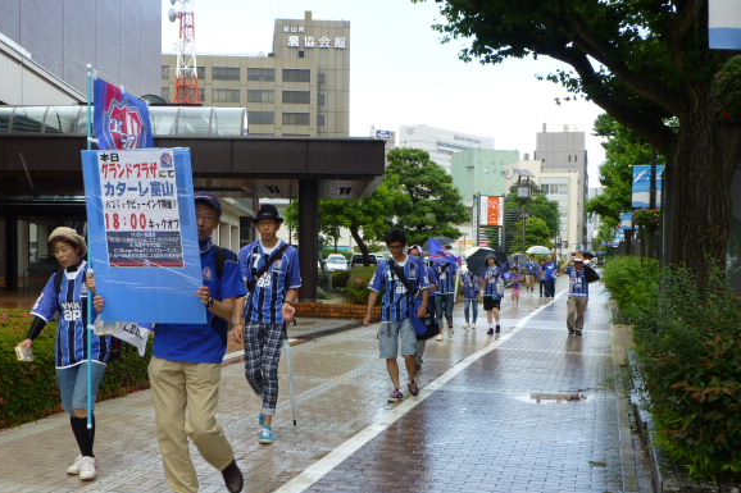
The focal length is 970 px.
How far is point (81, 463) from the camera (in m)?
6.266
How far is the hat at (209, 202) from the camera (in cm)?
512.3
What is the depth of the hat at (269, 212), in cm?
735.8
